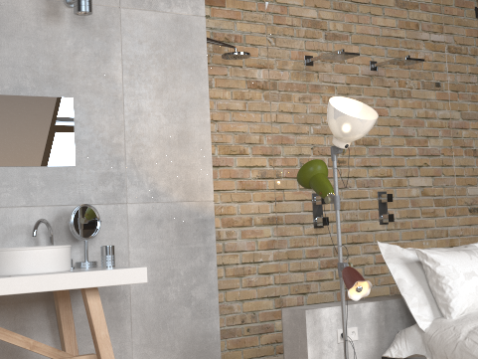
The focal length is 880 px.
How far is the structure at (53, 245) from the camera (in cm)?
455.7
